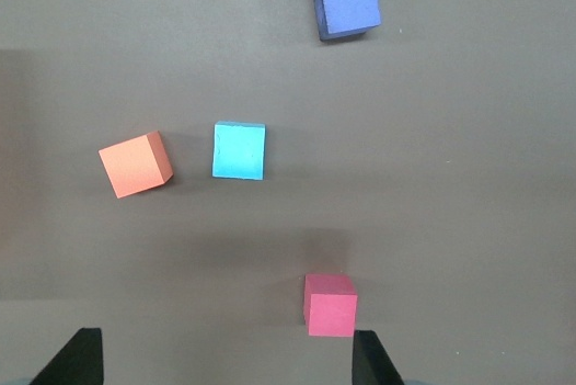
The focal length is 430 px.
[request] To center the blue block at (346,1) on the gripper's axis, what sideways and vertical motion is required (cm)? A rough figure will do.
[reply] It's 11 centimetres to the right and 23 centimetres up.
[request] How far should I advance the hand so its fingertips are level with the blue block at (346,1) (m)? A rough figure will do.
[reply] 0.31 metres in the pointing direction.
